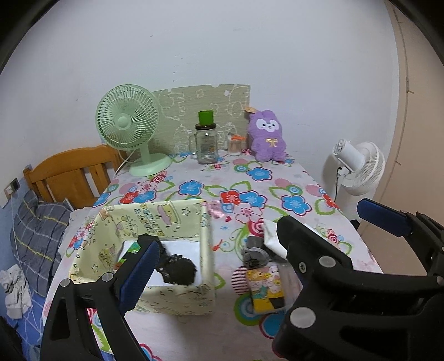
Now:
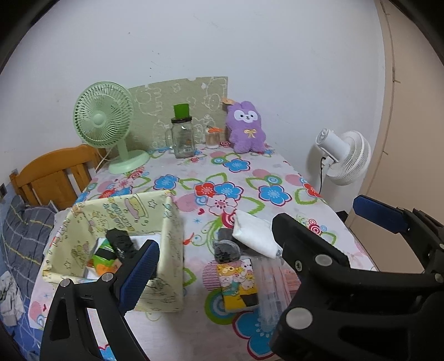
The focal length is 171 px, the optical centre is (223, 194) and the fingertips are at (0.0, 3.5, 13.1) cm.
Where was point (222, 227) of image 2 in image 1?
[249, 234]
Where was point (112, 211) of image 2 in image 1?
[143, 217]
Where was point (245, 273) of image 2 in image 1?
[272, 278]
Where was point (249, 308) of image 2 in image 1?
[276, 310]
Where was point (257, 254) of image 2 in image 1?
[284, 261]
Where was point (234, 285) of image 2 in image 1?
[263, 289]
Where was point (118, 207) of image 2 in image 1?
[150, 213]
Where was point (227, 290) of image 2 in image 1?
[256, 294]
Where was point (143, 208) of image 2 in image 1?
[176, 215]
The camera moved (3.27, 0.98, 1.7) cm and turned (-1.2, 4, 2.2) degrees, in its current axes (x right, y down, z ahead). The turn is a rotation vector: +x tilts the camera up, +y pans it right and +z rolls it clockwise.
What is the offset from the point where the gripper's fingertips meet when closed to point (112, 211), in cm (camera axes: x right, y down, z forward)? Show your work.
Same point in image 1: (143, 217)
Lens distortion: too large to triangulate
Estimated depth ≈ 24.4 cm
Right of the camera ≈ -18.9 cm
Down from the camera ≈ 2.9 cm
From the fingertips = (right, down, depth) - fingertips = (-18.9, 2.9, 24.4) - (0.0, 3.5, 13.1) = (-18.9, -0.6, 11.3) cm
Between the fingers? no
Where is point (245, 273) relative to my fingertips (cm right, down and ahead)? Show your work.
Same point in image 1: (272, 278)
Lens distortion: too large to triangulate
Estimated depth ≈ 21.7 cm
Right of the camera ≈ 3.0 cm
Down from the camera ≈ 10.9 cm
From the fingertips = (right, down, depth) - fingertips = (3.0, 10.9, 21.7) - (0.0, 3.5, 13.1) = (3.0, 7.4, 8.6) cm
Between the fingers? no
